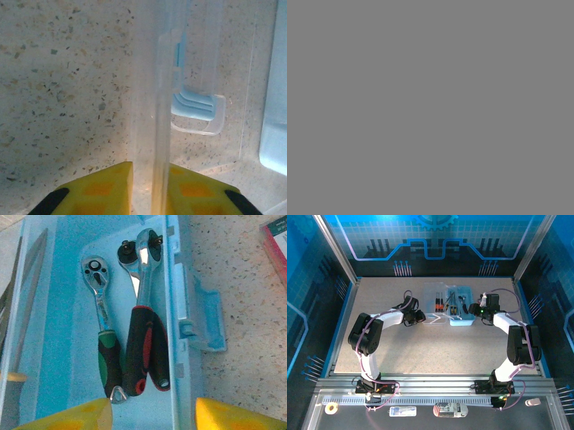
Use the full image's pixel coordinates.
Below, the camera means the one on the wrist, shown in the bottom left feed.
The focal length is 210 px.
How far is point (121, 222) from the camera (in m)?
0.223
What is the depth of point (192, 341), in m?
0.111
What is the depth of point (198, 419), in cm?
8.7
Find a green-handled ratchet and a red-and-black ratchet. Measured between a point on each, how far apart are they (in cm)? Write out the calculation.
Green-handled ratchet: at (108, 355), depth ≈ 18.3 cm
Red-and-black ratchet: at (144, 339), depth ≈ 15.3 cm
Gap in the image plane ≈ 3.6 cm
Depth gap = 18.3 - 15.3 = 3.0 cm
Straight-line distance = √(gap in the image plane² + depth gap²) = √(3.6² + 3.0²) = 4.7 cm
